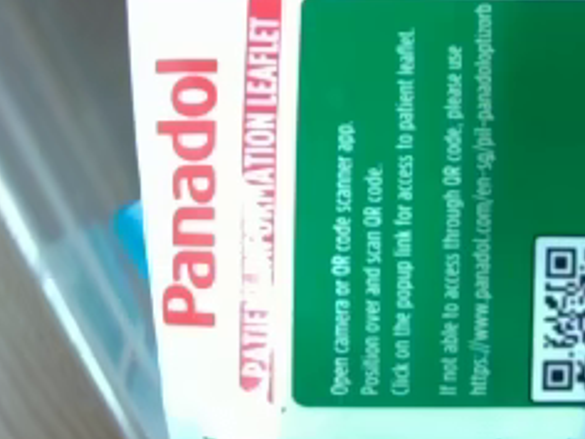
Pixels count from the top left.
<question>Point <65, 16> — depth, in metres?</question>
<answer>0.291 metres</answer>
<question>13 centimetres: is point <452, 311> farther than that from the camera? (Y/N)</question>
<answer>N</answer>
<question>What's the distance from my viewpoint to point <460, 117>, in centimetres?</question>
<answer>6.1 centimetres</answer>
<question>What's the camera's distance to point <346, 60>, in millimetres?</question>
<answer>62 millimetres</answer>
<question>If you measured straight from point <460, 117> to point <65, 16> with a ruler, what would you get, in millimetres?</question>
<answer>254 millimetres</answer>
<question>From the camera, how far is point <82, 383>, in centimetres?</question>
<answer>28.8 centimetres</answer>
